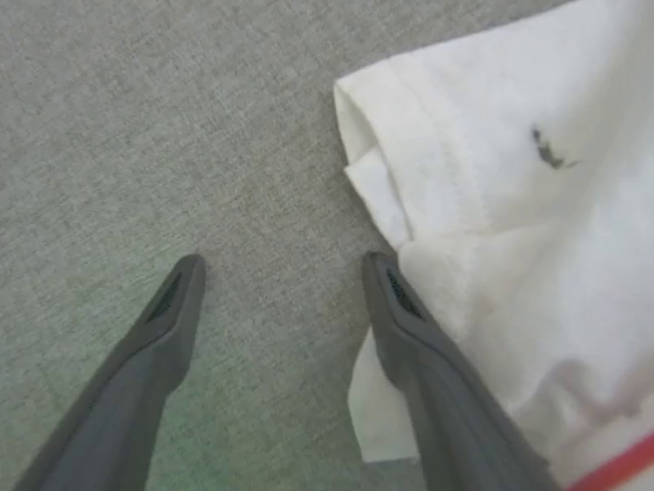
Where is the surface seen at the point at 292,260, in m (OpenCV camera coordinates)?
(-0.009, 0.004, 0.105)

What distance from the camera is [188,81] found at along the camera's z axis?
4.29 inches

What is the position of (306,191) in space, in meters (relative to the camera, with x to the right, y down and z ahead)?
(-0.006, -0.014, 0.106)

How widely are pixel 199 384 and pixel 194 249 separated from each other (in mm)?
35

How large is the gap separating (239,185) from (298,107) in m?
0.03

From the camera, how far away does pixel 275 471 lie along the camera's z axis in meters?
0.10

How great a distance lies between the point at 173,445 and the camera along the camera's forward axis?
101 millimetres

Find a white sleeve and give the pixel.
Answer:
(566, 202)

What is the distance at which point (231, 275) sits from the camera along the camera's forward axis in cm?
10.4

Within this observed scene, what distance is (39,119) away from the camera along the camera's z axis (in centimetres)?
10.8

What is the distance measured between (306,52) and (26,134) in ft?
0.28

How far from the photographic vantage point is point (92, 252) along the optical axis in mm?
105

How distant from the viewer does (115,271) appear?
4.09 inches

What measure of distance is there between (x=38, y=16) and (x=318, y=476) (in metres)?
0.16

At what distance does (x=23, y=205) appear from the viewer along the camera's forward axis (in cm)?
10.6
